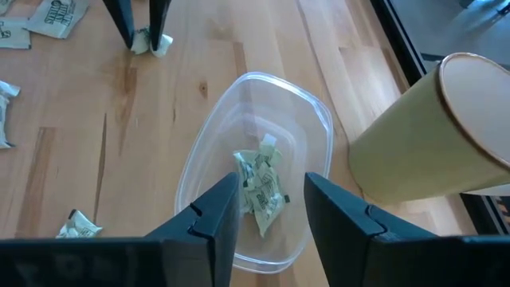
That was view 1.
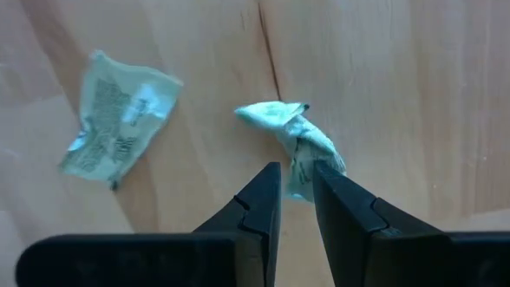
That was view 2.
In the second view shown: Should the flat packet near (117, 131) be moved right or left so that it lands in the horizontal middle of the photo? Right
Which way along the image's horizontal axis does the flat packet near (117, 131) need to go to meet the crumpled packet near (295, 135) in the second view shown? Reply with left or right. Right
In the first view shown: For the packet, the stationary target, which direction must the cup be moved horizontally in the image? Left
